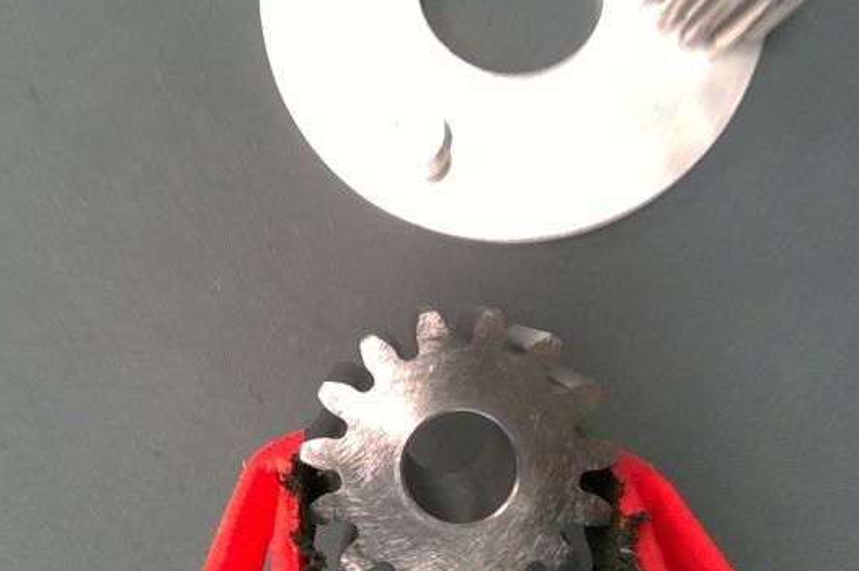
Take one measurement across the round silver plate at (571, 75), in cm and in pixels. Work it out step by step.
Physical span ≈ 12.5 cm
Edges: (275, 75), (750, 75)
Span in the image = 750 - 275 = 475 px
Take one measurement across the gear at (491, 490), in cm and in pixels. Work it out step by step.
Physical span ≈ 3.4 cm
Edges: (373, 385), (569, 560)
Span in the image = √((569 - 373)² + (560 - 385)²) = 263 px
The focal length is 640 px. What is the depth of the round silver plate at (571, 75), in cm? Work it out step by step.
Depth = focal length · physical span / span in the image = 640 · 12.5 / 475 = 16.8 cm
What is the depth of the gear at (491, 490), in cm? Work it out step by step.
Depth = focal length · physical span / span in the image = 640 · 3.4 / 263 = 8.3 cm
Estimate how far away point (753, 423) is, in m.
0.168
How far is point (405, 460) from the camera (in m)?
0.085
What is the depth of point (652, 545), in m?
0.074
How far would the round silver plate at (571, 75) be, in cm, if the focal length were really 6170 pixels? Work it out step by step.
Depth = focal length · physical span / span in the image = 6170 · 12.5 / 475 = 162.4 cm
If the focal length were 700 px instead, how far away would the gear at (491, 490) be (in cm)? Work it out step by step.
Depth = focal length · physical span / span in the image = 700 · 3.4 / 263 = 9.0 cm
